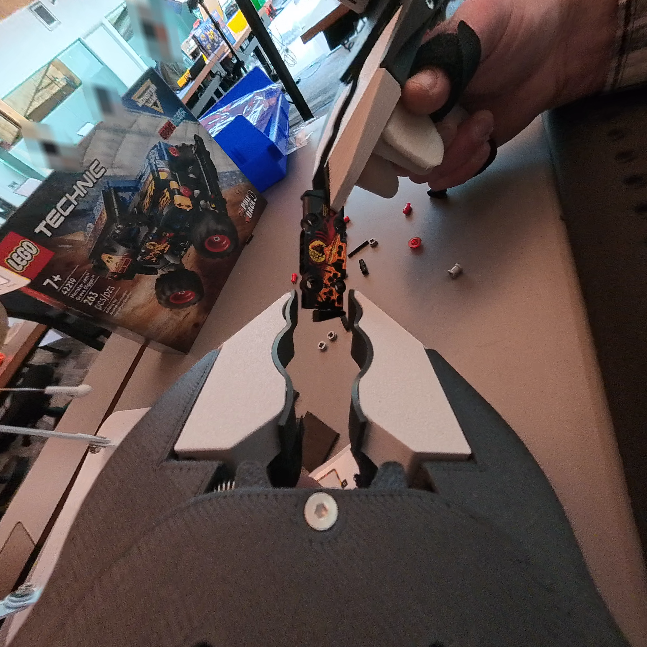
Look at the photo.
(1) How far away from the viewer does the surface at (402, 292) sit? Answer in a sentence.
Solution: Its depth is about 21.7 centimetres.
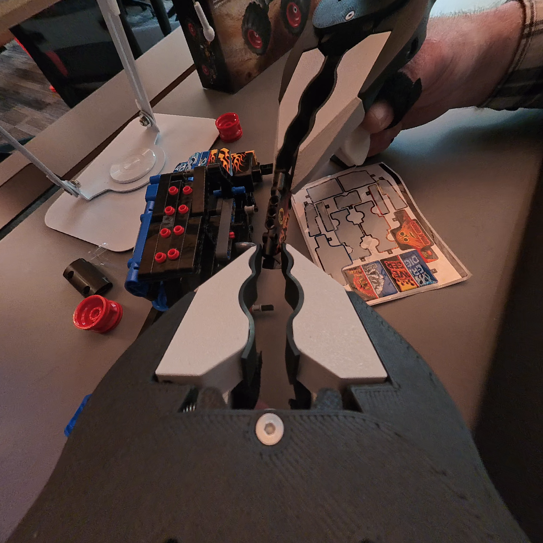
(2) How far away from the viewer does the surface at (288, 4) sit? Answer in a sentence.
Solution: Its depth is about 33.3 centimetres.
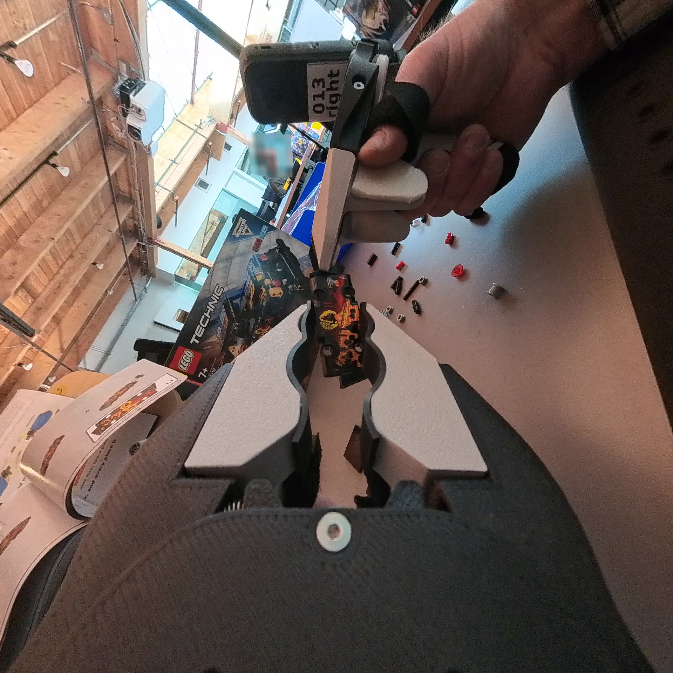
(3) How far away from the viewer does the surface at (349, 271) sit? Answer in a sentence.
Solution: Its depth is about 47.0 centimetres.
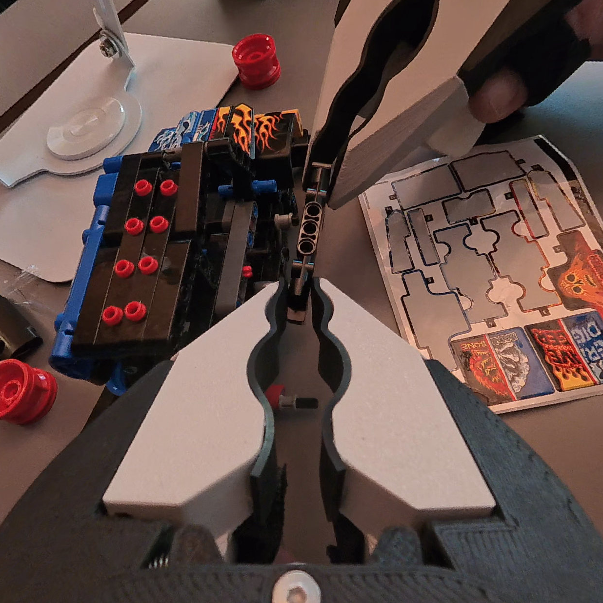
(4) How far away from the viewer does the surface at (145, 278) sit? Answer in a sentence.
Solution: Its depth is about 12.0 centimetres.
